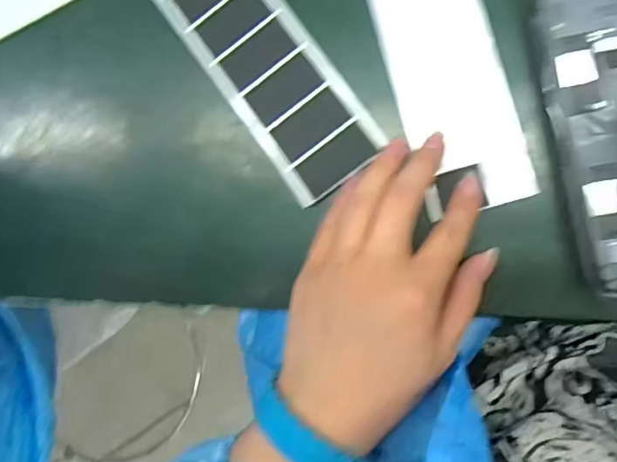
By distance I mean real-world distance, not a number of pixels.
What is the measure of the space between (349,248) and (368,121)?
8.1cm

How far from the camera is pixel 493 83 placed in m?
0.290

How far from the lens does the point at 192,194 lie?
1.115ft

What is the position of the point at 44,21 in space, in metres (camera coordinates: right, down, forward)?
(-0.168, -0.136, 0.353)

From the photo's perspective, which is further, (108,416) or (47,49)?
(108,416)

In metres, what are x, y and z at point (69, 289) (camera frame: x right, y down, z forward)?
(-0.147, 0.034, 0.365)

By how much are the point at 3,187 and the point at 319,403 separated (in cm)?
24.9

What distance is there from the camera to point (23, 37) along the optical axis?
352 mm

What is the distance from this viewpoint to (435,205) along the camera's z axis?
0.979ft

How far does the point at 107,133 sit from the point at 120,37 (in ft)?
0.197

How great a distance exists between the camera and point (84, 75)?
1.127 ft

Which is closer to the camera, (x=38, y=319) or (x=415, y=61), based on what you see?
(x=415, y=61)

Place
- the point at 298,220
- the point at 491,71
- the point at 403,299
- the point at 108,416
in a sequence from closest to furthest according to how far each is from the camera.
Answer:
1. the point at 403,299
2. the point at 491,71
3. the point at 298,220
4. the point at 108,416

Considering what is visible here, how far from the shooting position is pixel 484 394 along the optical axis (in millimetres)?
322

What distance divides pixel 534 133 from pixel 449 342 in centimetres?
12.4

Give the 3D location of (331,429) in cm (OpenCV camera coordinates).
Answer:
(1.2, 9.0, 26.5)

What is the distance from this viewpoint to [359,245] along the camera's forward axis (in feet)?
0.876

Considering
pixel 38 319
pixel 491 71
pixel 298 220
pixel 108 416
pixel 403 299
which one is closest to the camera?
pixel 403 299

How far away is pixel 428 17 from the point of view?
295 mm

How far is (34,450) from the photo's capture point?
72.8 cm

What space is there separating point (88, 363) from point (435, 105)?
1079 mm

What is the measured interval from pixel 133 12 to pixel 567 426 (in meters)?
0.341

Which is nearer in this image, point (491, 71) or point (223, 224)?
point (491, 71)
